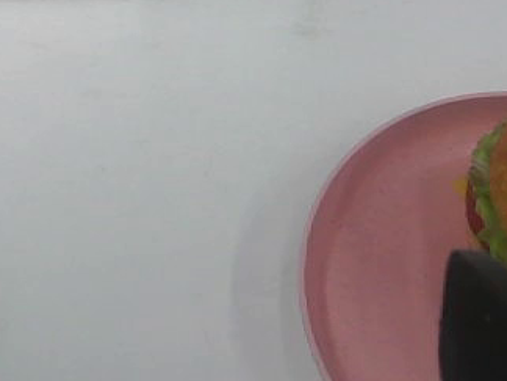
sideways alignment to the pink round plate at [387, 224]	Right 9.3 centimeters.
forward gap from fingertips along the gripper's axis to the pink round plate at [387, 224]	24.6 centimeters.
